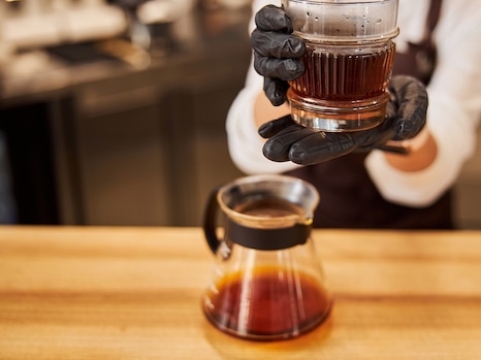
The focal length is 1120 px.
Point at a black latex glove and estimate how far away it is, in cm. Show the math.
Position in the image: (349, 141)
Edge pixels: (264, 154), (427, 106)
Span in the image = sqrt((427 - 264)^2 + (154 - 106)^2) = 170 px
Physical span: about 13.7 cm
Depth = focal length * physical span / span in the image = 1120 * 13.7 / 170 = 90.3 cm
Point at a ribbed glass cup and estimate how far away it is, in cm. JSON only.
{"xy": [343, 54], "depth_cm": 86.1}
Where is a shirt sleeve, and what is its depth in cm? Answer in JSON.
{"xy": [458, 87], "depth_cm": 126.9}
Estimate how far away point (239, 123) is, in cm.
112.3
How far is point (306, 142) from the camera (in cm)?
88.1
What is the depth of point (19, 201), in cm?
174.9
